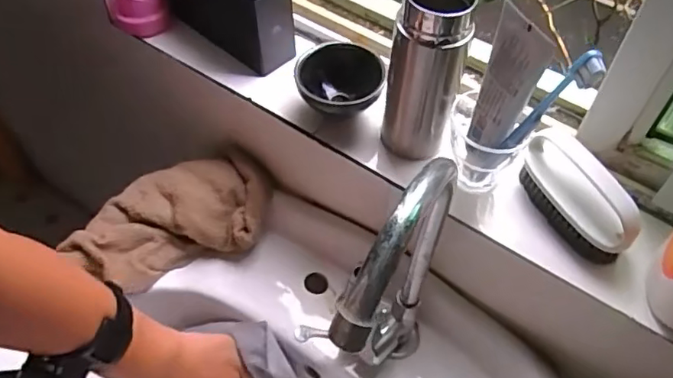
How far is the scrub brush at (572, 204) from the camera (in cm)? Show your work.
Opposite edges: (529, 142), (627, 250)
Physical size parallel to the image plane ~ 12.7 cm
Size in the image = sqrt((627 - 529)**2 + (250 - 142)**2) = 146 px
Focal length ~ 560 px
Distance from the camera = focal length * physical size / size in the image = 560 * 12.7 / 146 = 48.7 cm
